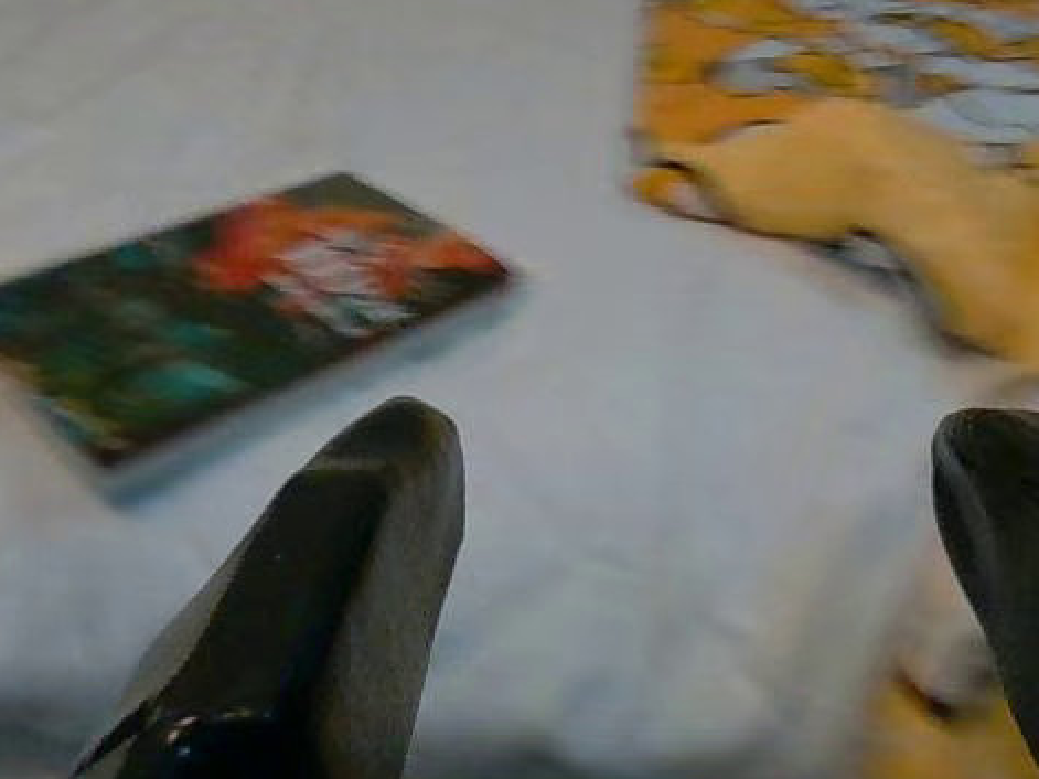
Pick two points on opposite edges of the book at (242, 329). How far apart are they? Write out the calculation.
True span ≈ 19.9 cm
Opposite edges: (29, 399), (488, 250)
Span in pixels = sqrt((488 - 29)^2 + (399 - 250)^2) = 483 px
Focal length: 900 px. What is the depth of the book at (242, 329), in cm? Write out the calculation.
Distance from the camera = focal length * true span / span in pixels = 900 * 19.9 / 483 = 37.1 cm
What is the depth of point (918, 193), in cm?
44.6
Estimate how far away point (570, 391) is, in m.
0.381
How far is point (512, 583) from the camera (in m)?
0.320
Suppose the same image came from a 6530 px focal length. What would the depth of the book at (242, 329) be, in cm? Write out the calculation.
Distance from the camera = focal length * true span / span in pixels = 6530 * 19.9 / 483 = 269.0 cm
